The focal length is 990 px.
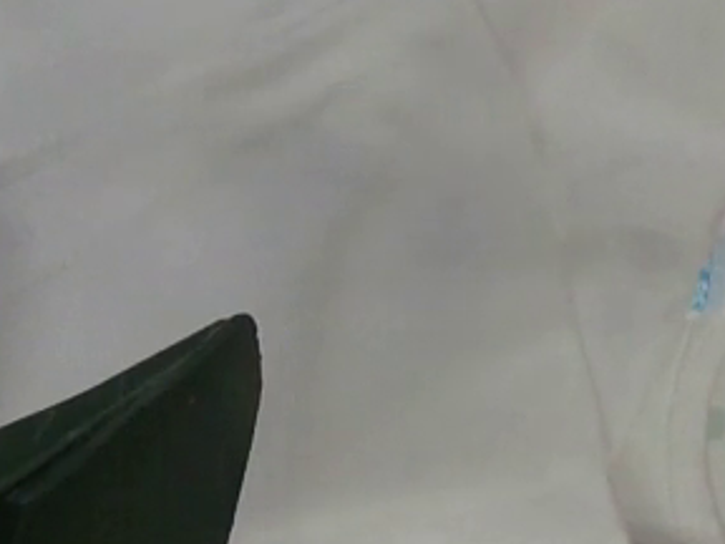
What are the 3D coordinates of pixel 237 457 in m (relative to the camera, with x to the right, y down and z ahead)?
(-0.016, 0.024, 0.135)

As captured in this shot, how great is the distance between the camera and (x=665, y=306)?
0.802 ft

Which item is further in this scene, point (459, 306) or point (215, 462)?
point (459, 306)

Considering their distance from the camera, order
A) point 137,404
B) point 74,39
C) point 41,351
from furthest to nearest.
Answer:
point 41,351, point 74,39, point 137,404

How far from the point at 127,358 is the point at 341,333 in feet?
0.149

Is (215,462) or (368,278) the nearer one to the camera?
(215,462)

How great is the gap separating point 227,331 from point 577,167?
0.111 metres

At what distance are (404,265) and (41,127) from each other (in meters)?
0.079

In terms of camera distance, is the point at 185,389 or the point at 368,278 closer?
the point at 185,389

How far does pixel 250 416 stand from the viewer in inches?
5.24

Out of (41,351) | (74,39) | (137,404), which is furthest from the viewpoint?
(41,351)

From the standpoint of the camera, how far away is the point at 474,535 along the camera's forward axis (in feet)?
0.846

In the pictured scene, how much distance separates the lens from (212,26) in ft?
0.664

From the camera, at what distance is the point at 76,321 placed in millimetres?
219

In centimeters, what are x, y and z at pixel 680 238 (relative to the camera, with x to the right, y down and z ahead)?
(7.9, -0.8, 23.8)

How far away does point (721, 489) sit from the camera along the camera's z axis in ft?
0.885

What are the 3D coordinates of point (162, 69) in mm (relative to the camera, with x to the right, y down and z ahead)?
(-39, -40, 204)

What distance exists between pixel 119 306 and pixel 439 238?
69 millimetres

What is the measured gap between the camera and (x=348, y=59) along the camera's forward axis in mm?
209

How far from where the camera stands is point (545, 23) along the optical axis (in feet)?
0.700

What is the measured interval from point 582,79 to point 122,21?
0.098 m

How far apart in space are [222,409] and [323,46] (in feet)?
0.335

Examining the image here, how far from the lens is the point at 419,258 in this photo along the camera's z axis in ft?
0.748
